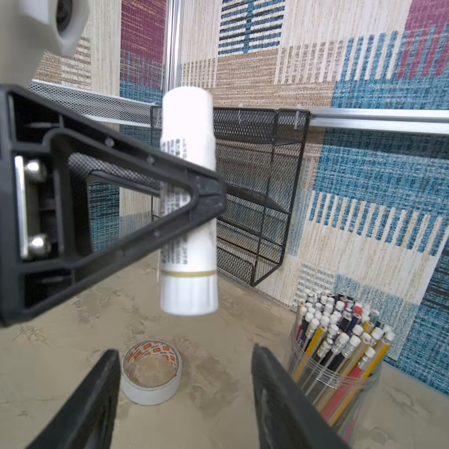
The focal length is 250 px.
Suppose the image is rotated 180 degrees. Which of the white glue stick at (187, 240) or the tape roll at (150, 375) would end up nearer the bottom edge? The white glue stick
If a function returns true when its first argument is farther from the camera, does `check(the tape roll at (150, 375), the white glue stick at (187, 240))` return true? Yes
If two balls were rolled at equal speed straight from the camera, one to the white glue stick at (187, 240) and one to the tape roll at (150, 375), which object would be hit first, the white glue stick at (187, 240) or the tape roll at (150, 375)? The white glue stick
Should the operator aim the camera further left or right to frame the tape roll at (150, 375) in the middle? Left
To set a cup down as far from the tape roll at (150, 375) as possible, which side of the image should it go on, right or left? Right
